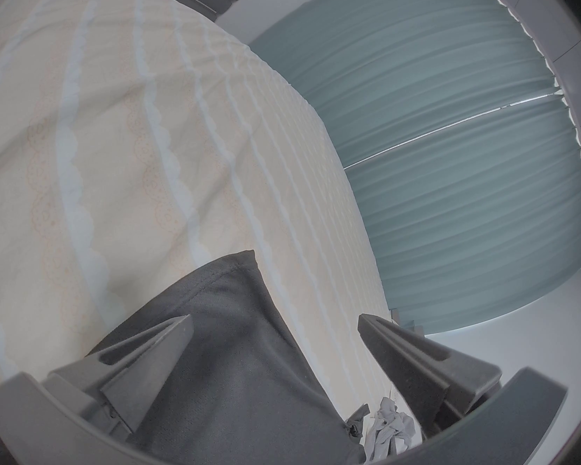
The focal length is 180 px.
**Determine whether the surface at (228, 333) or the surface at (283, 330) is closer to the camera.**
The surface at (228, 333).

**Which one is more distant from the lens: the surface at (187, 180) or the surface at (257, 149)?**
The surface at (257, 149).

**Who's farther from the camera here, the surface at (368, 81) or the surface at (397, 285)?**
The surface at (397, 285).

